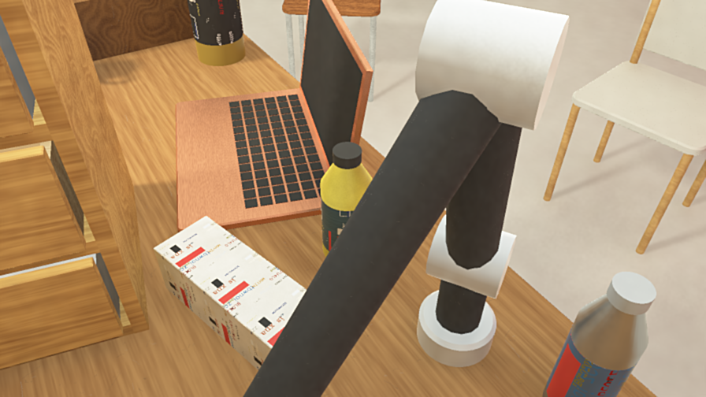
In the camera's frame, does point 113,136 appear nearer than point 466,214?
No

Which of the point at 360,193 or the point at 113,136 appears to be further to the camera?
the point at 113,136

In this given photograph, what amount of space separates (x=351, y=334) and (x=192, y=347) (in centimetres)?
28.0

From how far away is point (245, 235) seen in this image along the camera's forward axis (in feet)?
2.189

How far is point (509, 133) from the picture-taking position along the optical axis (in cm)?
30.5

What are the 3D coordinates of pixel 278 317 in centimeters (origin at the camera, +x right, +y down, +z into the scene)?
(-6.8, 10.8, 49.7)

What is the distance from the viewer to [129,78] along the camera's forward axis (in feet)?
3.150

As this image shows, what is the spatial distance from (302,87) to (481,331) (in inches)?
20.62

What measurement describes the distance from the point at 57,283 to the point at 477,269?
1.171ft

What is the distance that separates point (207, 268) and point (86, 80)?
0.217m

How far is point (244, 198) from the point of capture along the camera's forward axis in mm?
700

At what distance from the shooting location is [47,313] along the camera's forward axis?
1.595 ft

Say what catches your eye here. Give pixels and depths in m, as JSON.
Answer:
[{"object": "box", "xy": [229, 287], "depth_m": 0.523}, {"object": "laptop", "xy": [273, 135], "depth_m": 0.808}, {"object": "bottle", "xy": [604, 341], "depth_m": 0.410}]

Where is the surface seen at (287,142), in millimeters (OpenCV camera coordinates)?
(-96, -81, 795)

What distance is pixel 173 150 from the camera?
799 mm

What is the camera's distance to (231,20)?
95.6 cm

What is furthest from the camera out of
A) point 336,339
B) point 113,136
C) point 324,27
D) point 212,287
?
point 324,27

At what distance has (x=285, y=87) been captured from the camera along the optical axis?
940 millimetres
